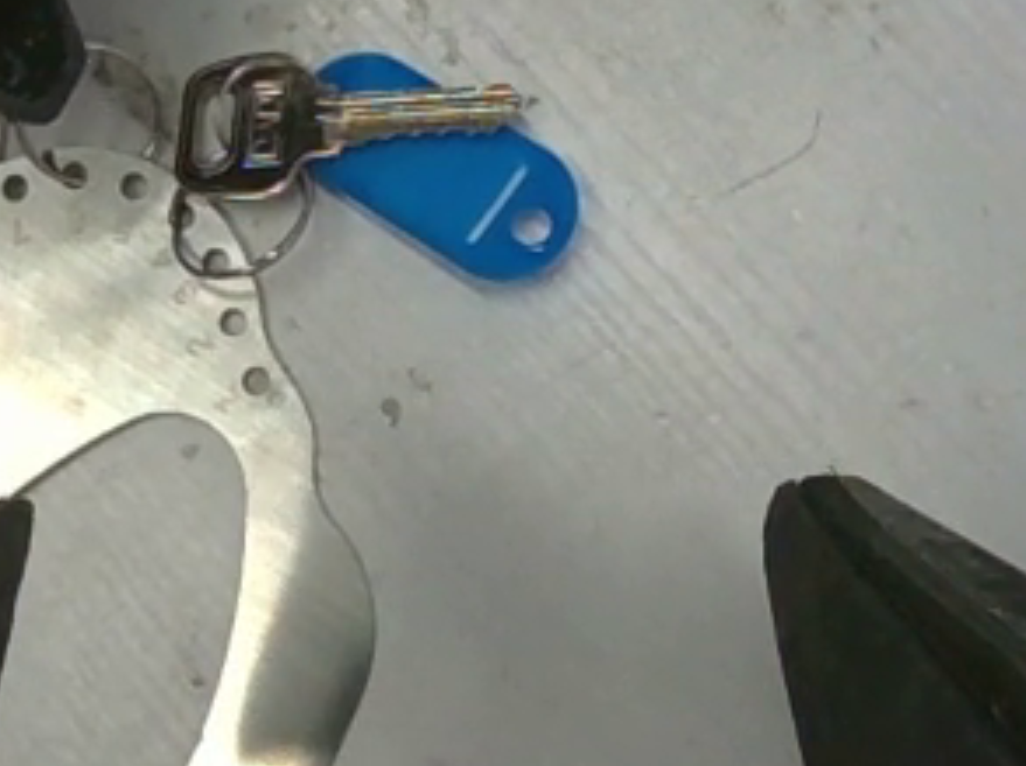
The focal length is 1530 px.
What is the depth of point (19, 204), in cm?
24.2
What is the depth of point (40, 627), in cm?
23.4
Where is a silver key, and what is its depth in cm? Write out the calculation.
Location: (267, 120)
Opposite edges: (180, 127), (502, 127)
Span in pixels = 502 − 180 = 322 px
Real span ≈ 5.1 cm
Distance from the camera = focal length × real span ÷ span in pixels = 1530 × 5.1 ÷ 322 = 24.2 cm
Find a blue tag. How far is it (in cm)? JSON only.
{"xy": [474, 197], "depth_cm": 22.9}
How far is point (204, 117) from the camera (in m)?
0.239
